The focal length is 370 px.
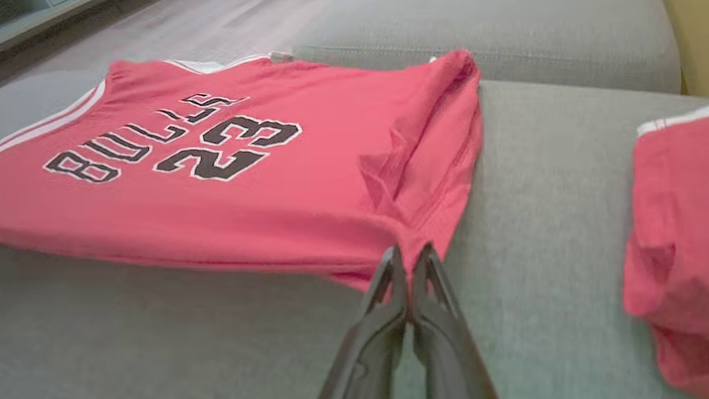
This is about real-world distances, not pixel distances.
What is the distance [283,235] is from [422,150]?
0.344ft

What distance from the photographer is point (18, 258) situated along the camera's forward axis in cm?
26.0

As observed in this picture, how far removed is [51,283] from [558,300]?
0.934ft

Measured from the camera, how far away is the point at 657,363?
0.128 m

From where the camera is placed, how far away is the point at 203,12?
2019 millimetres

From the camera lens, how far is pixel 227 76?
398 millimetres

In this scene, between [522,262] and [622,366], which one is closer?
[622,366]

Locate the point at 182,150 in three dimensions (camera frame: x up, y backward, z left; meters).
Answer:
(0.034, -0.288, 0.122)

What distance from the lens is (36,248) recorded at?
21.7cm

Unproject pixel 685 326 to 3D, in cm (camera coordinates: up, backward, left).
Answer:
(-4.8, -12.1, -12.5)

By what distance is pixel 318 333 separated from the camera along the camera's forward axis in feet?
0.576

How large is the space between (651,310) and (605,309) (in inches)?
1.15

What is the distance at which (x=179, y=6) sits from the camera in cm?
216.5

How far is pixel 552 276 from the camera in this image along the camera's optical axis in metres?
0.171

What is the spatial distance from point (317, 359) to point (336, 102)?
0.214 m

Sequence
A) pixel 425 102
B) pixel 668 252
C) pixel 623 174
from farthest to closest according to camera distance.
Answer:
1. pixel 425 102
2. pixel 623 174
3. pixel 668 252

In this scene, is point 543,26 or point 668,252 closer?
point 668,252

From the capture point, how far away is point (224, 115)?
1.070 ft

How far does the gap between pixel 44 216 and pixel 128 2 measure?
8.917 feet

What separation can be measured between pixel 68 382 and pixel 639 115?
0.395 meters

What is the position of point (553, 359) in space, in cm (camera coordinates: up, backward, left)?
(-6.8, -14.5, -8.5)

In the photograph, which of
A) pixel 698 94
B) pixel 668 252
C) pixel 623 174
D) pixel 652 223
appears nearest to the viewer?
pixel 668 252
